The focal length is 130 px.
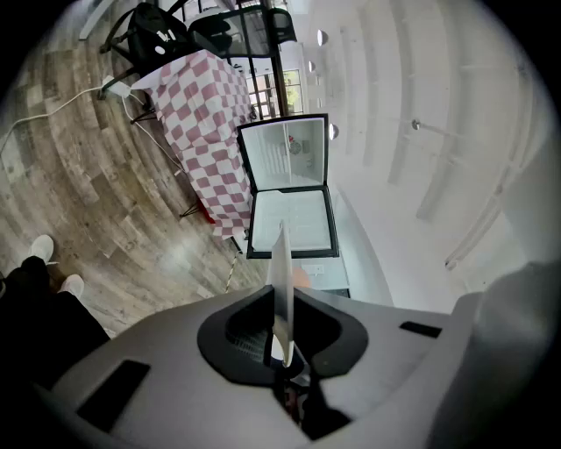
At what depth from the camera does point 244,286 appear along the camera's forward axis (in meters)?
2.27

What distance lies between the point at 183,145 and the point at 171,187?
1.869 ft

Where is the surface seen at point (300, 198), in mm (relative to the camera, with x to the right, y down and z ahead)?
(111, -142, 742)

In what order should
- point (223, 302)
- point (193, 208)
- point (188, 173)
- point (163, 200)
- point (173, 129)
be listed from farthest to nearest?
1. point (193, 208)
2. point (163, 200)
3. point (188, 173)
4. point (173, 129)
5. point (223, 302)

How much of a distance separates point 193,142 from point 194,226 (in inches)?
35.53

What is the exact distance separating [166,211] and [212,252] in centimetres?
74.7

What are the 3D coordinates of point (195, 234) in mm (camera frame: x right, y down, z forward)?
(-867, 115, 1218)

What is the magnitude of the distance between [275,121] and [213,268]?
160.1 centimetres

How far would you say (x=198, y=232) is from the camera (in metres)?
1.25

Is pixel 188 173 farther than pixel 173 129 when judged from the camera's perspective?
Yes

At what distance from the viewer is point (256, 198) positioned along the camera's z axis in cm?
74.8

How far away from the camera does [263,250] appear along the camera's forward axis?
0.65m

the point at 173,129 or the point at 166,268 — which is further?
the point at 166,268

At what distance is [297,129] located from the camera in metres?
0.73

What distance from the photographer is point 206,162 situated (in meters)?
0.61

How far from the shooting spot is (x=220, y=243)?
1.65 meters

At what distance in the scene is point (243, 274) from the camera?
224.6 cm
